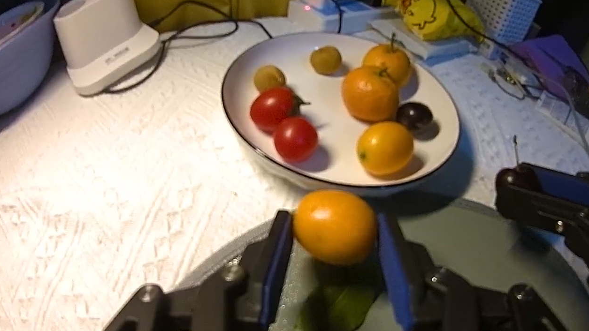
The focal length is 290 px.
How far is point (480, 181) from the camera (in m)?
0.205
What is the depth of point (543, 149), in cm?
24.8
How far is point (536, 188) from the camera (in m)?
0.136
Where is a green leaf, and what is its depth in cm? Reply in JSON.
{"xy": [334, 310], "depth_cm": 12.2}
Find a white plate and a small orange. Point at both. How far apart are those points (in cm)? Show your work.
White plate: at (334, 166), depth ~ 18.3 cm
Small orange: at (334, 223), depth ~ 11.1 cm
Gap across the image ~ 1.8 cm
Depth gap = 18.3 - 11.1 = 7.2 cm
Total distance = sqrt(gap across the image**2 + depth gap**2) = sqrt(1.8**2 + 7.2**2) = 7.4 cm
